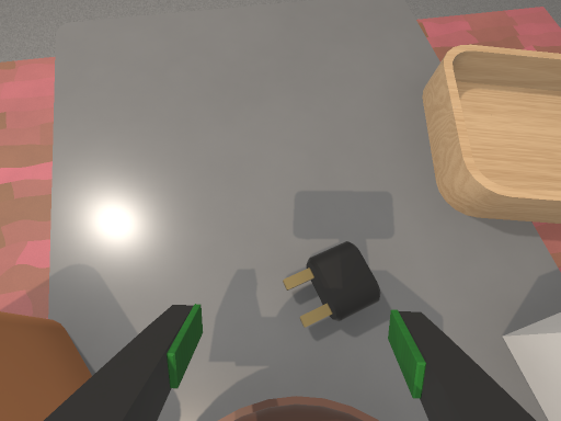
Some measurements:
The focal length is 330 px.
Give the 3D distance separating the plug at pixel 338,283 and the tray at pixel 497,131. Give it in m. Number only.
0.190

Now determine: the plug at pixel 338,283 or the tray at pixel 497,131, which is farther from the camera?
tray

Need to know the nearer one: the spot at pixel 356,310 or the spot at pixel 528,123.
spot at pixel 356,310

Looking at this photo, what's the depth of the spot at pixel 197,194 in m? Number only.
0.219

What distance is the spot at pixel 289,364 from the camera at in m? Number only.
0.182

